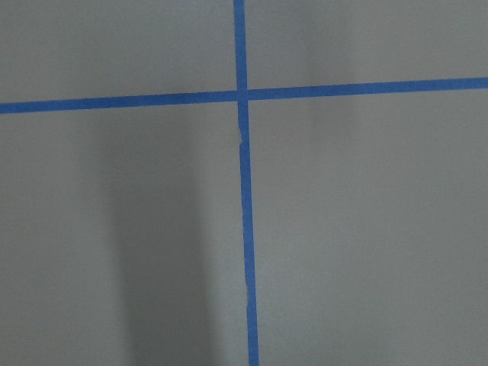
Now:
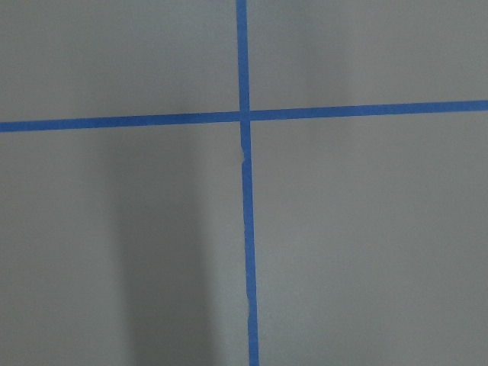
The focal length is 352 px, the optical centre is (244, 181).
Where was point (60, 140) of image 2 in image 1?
[52, 122]
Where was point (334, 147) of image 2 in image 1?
[336, 128]
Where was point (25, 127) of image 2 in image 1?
[16, 109]
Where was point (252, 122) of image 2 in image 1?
[249, 102]
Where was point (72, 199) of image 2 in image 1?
[65, 183]
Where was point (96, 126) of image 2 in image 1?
[88, 107]
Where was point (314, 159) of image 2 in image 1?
[315, 141]
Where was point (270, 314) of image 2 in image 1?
[269, 301]
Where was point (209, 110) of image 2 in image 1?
[205, 90]
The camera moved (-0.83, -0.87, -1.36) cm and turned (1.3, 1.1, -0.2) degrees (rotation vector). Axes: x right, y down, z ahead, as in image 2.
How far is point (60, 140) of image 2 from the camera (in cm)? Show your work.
In image 1: (52, 122)
Lens distortion: small
Without the rotation = (52, 122) rotated by (-1.3, -1.1, 0.2) degrees = (44, 129)
Parallax in x = 44 − 60 = -16 px
Pixels from centre = 44 − 244 = -200 px
Depth = (focal length × move right − pixels from centre × move ahead) / parallax = (352 × (-0.83) − (-200) × (-1.36)) / (-16) = (-292.16 − 272) / (-16) = -564.16 / (-16) = 35.3 cm
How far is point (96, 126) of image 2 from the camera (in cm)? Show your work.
In image 1: (88, 107)
Lens distortion: small
Without the rotation = (88, 107) rotated by (-1.3, -1.1, 0.2) degrees = (81, 114)
Parallax in x = 81 − 96 = -15 px
Pixels from centre = 81 − 244 = -163 px
Depth = (focal length × move right − pixels from centre × move ahead) / parallax = (352 × (-0.83) − (-163) × (-1.36)) / (-15) = (-292.16 − 221.68) / (-15) = -513.84 / (-15) = 34.3 cm
